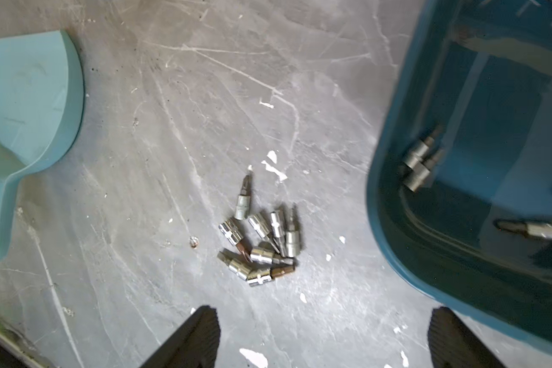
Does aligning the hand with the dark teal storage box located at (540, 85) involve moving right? yes
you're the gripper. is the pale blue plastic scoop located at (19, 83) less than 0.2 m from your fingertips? no
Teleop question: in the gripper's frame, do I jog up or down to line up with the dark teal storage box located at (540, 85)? up
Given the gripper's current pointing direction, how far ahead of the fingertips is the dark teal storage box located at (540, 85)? approximately 4.8 in
